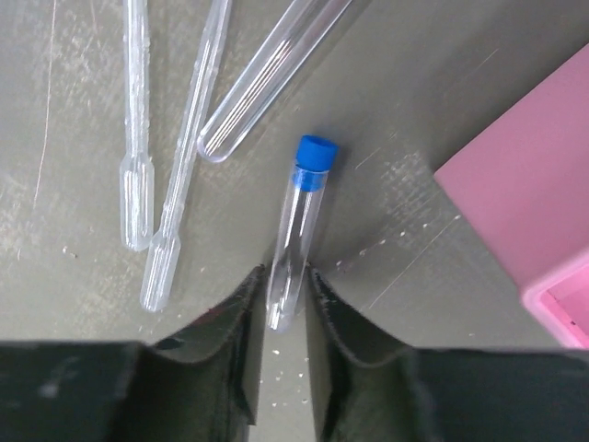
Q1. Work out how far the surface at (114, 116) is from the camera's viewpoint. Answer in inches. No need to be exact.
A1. 5 in.

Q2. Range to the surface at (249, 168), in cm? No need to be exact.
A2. 13 cm.

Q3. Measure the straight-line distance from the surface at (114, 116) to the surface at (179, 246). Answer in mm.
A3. 56 mm.

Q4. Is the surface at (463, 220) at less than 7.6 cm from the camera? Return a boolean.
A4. False

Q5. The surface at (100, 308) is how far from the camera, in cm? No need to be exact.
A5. 17 cm.

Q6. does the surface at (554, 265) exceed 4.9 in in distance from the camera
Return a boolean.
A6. False

